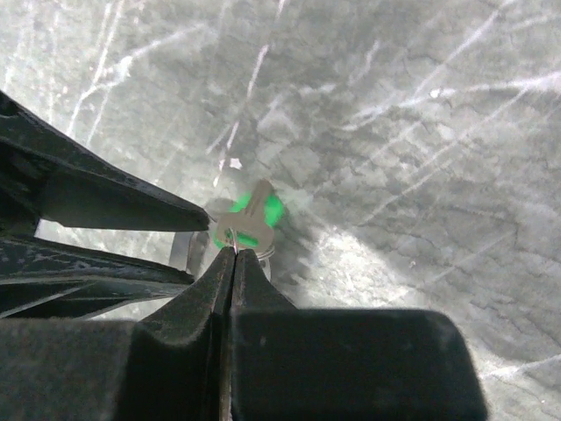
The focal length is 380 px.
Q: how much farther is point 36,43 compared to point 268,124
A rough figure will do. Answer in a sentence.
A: That's about 6 in.
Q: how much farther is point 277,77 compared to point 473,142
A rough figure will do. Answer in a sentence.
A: That's about 2 in.
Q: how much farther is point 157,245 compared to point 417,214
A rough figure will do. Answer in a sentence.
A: That's about 4 in.
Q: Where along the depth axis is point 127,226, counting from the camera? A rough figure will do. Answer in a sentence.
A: I'd say 6 in.
